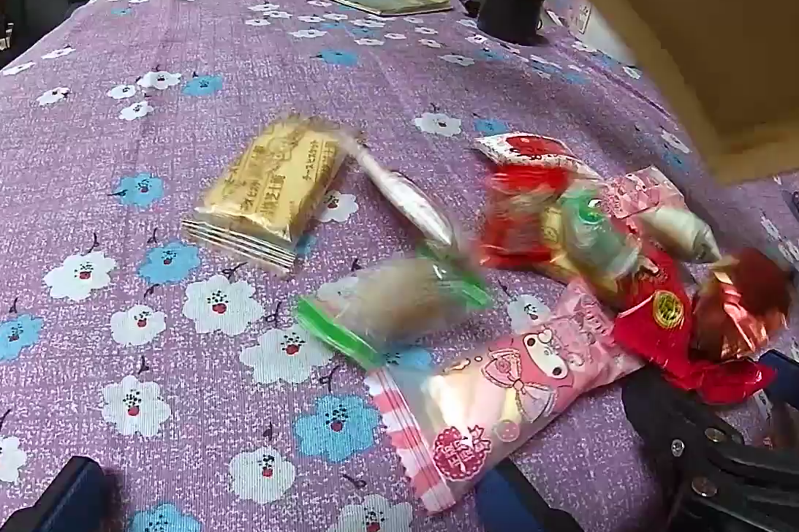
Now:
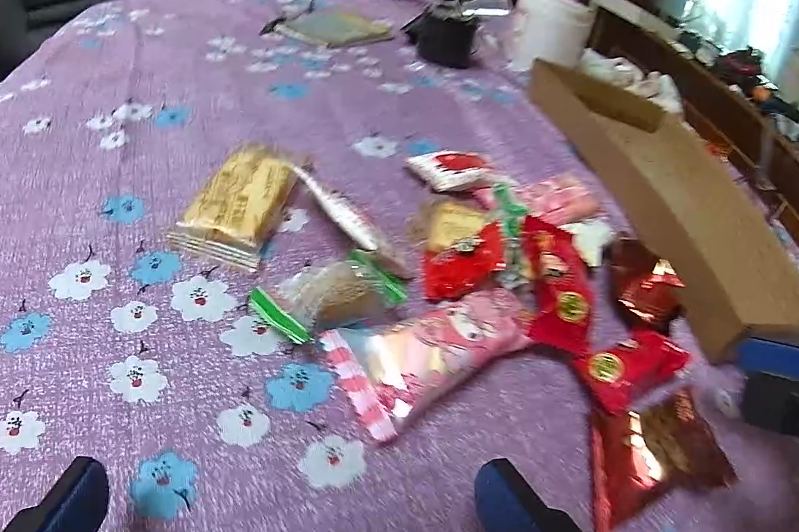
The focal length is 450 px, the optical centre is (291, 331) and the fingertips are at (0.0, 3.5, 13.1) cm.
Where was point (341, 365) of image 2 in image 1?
[389, 414]
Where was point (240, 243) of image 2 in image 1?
[272, 236]
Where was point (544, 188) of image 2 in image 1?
[629, 184]
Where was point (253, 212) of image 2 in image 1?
[289, 197]
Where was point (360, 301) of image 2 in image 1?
[423, 311]
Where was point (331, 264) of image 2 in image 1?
[386, 264]
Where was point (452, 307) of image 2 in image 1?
[531, 334]
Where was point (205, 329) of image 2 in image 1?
[222, 344]
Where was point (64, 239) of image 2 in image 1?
[67, 225]
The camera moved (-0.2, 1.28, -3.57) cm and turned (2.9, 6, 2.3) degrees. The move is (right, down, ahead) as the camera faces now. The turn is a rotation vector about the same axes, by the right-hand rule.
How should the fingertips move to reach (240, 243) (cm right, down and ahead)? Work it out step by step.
In image 1: (272, 236)
Lens distortion: small
Corrected for the turn = (272, 236) rotated by (-2.9, -6, -2.3) degrees = (221, 261)
Shift in x = 221 - 240 = -19 px
Pixels from centre = 221 - 291 = -70 px
Depth = (focal length * move right - pixels from centre * move ahead) / shift = (450 * (-0.2) - (-70) * (-3.57)) / (-19) = (-90 - 249.9) / (-19) = -339.9 / (-19) = 17.9 cm
Right of the camera = (x - centre x) * depth / focal length = (240 - 291) * 17.9 / 450 = -2.0 cm
Down from the camera = (y - centre y) * depth / focal length = (243 - 331) * 17.9 / 450 = -3.5 cm
From the fingertips = (right, down, depth) - fingertips = (-2.0, -3.5, 17.9) - (0.0, 3.5, 13.1) = (-2.0, -7.0, 4.8) cm
Between the fingers? no
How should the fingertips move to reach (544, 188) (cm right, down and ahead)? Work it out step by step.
In image 1: (629, 184)
Lens distortion: too large to triangulate
Depth by eye: about 22.4 cm
Right of the camera: about 14.8 cm
Down from the camera: about -8.4 cm
From the fingertips = (right, down, depth) - fingertips = (14.8, -8.4, 22.4) - (0.0, 3.5, 13.1) = (14.8, -11.9, 9.3) cm
Between the fingers? no
